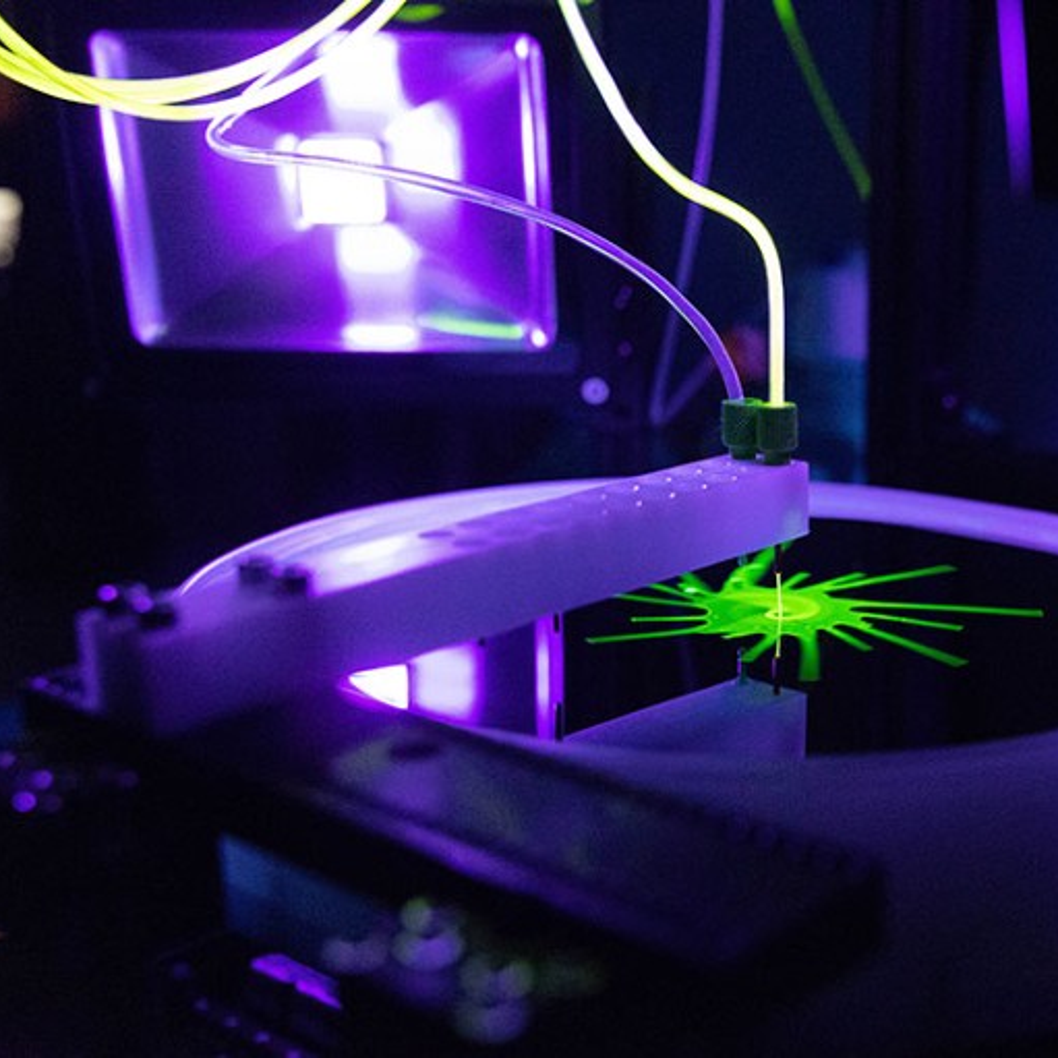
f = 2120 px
Looking at this photo, what's the depth of the glowing light box?
A: 0.922 metres
B: 1.716 metres
C: 3.193 metres
D: 0.496 metres

A

